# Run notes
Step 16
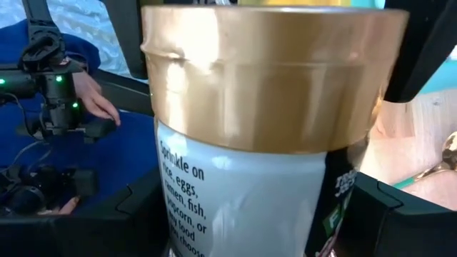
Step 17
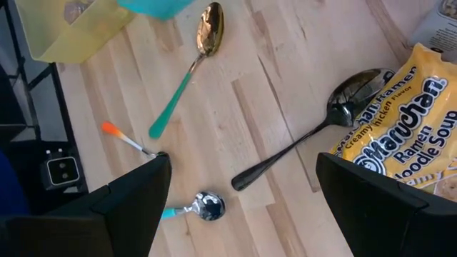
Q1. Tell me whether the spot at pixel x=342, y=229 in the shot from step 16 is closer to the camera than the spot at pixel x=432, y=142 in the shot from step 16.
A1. yes

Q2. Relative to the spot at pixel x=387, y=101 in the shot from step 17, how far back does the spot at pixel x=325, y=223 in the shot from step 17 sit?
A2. 6.5 centimeters

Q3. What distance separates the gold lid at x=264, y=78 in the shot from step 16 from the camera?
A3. 4.0 centimeters

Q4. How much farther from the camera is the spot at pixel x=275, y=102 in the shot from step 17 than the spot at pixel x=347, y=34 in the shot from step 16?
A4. 23.1 centimeters

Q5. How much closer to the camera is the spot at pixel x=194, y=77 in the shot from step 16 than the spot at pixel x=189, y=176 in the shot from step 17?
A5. 27.5 centimeters

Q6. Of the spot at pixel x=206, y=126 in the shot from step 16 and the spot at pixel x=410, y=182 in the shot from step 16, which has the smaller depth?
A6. the spot at pixel x=206, y=126 in the shot from step 16

